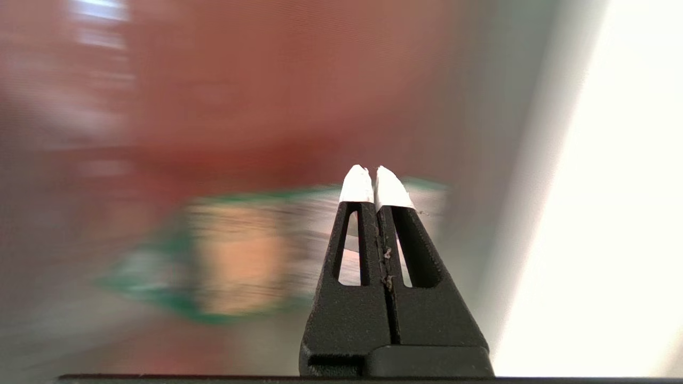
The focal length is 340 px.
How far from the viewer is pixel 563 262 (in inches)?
16.59

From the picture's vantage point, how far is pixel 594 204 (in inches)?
15.41

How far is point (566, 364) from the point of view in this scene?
1.462 feet

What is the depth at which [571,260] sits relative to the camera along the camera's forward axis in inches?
16.67
